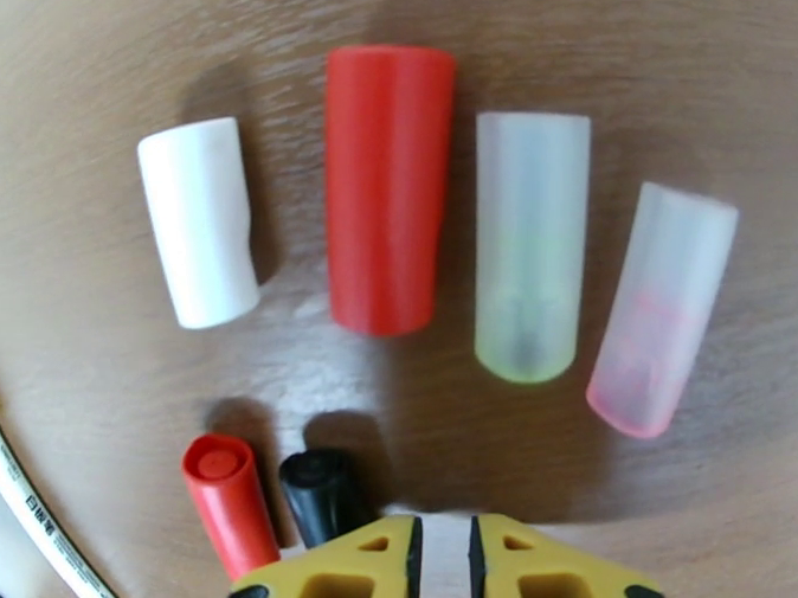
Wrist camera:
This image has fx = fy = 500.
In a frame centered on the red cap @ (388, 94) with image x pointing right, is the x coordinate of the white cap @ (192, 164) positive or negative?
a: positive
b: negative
b
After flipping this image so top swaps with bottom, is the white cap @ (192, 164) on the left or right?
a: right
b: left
b
